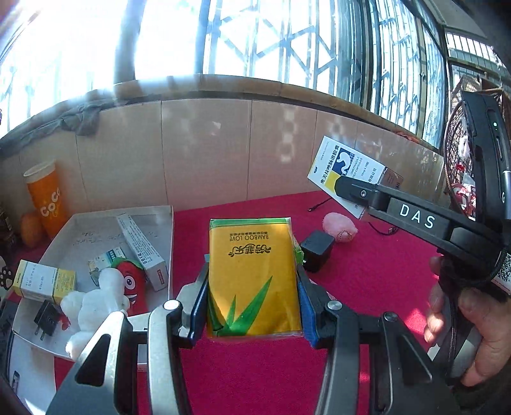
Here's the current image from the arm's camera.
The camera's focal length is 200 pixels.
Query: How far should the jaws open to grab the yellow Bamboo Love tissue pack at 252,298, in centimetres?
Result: 4.6 cm.
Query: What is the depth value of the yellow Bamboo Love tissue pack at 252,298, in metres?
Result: 0.092 m.
